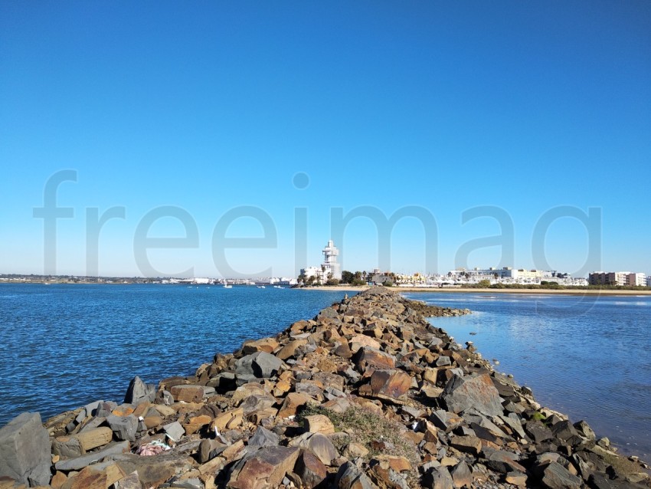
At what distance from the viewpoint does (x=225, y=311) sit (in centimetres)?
4650

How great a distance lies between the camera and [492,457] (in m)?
6.72

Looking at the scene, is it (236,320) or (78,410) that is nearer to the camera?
(78,410)

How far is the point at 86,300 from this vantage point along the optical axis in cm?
7056

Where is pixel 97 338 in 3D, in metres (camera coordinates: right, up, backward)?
(-13.03, -5.36, -24.25)

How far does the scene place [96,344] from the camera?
21906 mm

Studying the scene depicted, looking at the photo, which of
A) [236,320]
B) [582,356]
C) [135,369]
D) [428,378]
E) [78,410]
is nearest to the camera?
[78,410]

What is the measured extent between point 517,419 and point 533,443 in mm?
838

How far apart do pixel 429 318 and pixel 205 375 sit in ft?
94.1

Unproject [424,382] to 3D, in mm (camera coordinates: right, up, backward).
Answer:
(2425, -3361, -10367)

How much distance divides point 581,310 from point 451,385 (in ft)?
168

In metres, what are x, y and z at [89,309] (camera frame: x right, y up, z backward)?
(-27.44, -7.52, -49.25)

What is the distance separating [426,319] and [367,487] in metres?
29.7

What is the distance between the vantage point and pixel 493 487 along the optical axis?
602 cm

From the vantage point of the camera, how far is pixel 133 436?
23.2 ft

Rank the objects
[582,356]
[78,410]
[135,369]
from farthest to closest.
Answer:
[582,356]
[135,369]
[78,410]

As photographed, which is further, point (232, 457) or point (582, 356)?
point (582, 356)

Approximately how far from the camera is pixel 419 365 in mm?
12625

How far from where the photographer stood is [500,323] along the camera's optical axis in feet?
107

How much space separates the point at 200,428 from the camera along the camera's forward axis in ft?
23.6

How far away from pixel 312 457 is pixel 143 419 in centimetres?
382

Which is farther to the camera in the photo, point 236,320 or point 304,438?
point 236,320

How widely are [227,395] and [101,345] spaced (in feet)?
51.5
